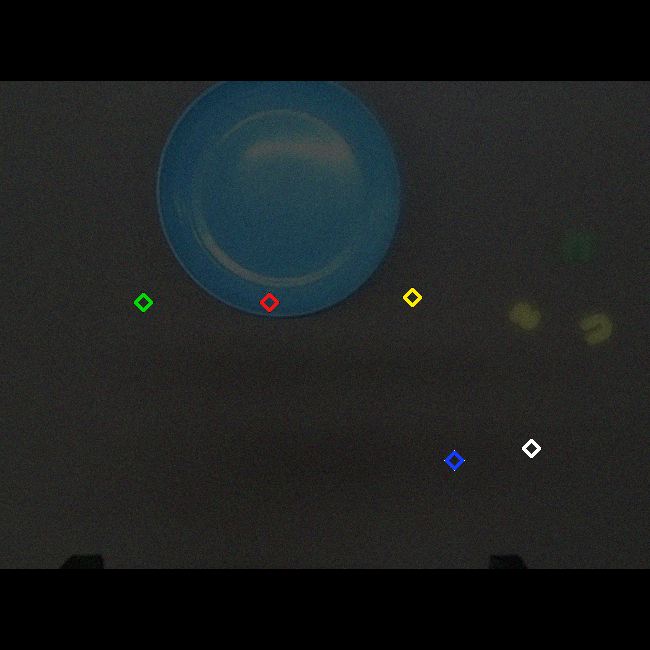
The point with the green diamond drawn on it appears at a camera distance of 568 millimetres.
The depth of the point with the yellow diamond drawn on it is 556 millimetres.
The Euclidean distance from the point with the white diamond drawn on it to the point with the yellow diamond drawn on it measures 173 millimetres.
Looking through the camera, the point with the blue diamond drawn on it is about 580 millimetres away.
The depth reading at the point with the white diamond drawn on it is 575 millimetres.
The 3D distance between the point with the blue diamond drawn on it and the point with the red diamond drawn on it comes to 217 millimetres.
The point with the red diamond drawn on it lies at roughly 545 millimetres from the camera.
